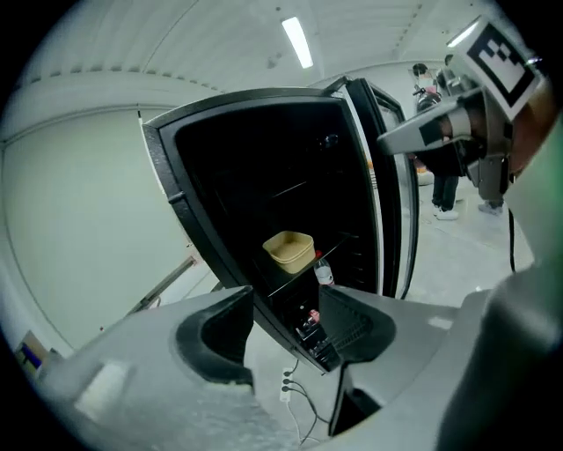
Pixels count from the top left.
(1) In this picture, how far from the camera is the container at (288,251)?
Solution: 429 mm.
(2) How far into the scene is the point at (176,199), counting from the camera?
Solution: 131 mm.
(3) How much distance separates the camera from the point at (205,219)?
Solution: 152 mm.
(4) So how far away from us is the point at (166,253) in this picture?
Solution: 1214 mm.
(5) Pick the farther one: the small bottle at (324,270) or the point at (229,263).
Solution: The small bottle at (324,270).
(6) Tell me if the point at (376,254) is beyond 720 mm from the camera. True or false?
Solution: False.
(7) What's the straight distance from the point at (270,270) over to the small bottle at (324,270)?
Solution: 220 mm.
